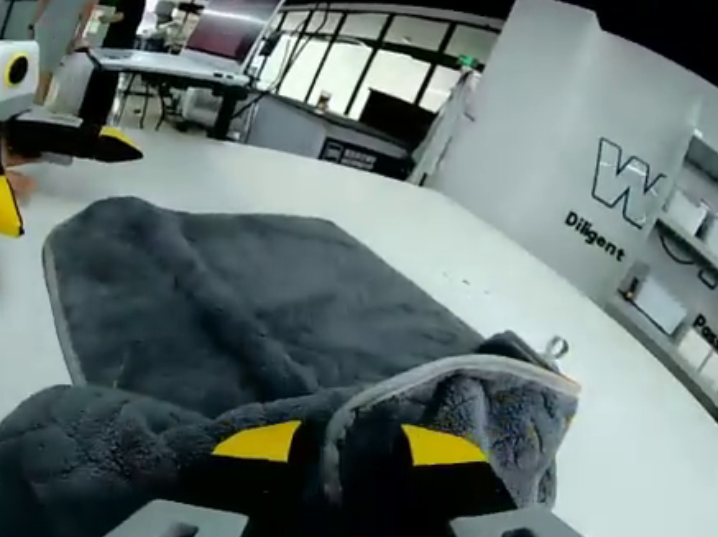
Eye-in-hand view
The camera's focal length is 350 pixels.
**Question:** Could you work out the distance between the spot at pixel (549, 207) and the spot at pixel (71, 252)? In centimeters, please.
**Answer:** That's roughly 275.2 cm.

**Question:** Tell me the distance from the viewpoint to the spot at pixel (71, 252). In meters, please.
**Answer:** I'd say 0.175 m.

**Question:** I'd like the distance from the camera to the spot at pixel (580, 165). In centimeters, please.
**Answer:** It's 213.3 cm away.

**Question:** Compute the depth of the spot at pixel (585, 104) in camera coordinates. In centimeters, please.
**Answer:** I'd say 200.8 cm.

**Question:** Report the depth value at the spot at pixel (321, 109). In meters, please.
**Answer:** I'd say 2.316 m.

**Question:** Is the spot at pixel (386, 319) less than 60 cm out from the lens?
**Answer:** yes

